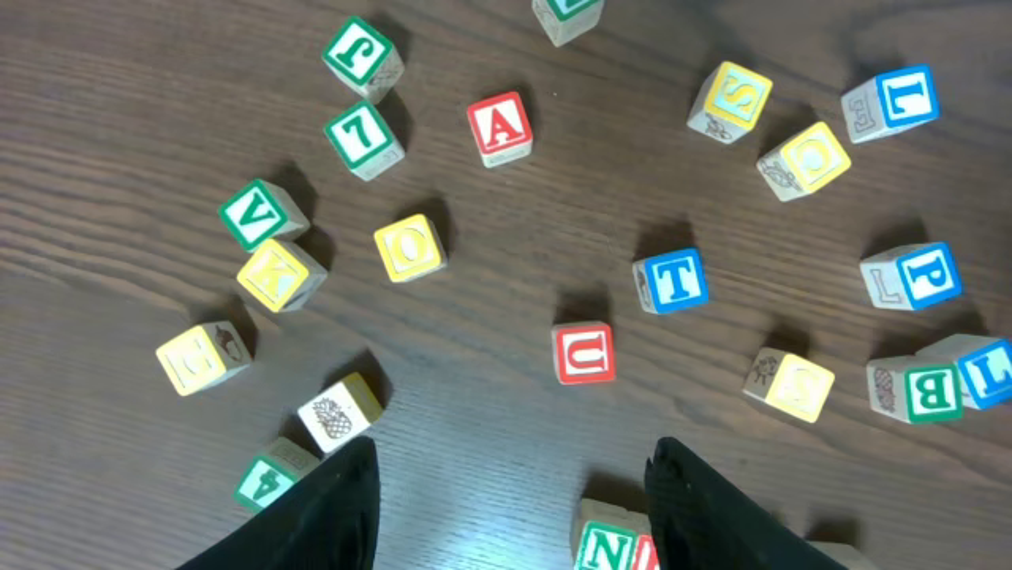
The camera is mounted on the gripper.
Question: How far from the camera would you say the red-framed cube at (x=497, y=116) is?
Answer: The camera's distance to the red-framed cube at (x=497, y=116) comes out to 279 mm.

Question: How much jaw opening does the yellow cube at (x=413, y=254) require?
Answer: The yellow cube at (x=413, y=254) measures 32 mm across.

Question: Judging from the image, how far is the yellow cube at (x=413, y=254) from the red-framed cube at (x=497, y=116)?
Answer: From the yellow cube at (x=413, y=254) to the red-framed cube at (x=497, y=116) it is 87 mm.

